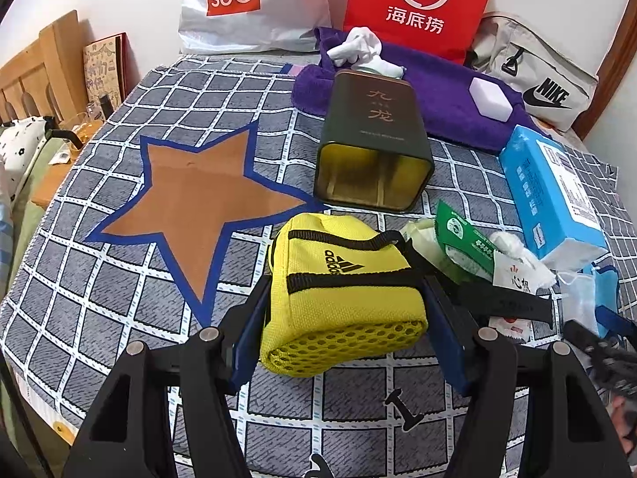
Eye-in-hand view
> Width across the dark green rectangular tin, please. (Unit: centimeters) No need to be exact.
8 centimetres.
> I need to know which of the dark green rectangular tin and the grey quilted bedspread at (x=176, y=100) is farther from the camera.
The grey quilted bedspread.
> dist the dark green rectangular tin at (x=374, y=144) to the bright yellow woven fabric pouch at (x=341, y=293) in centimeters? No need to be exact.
11 centimetres.
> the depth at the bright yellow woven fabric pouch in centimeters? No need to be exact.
9 centimetres.
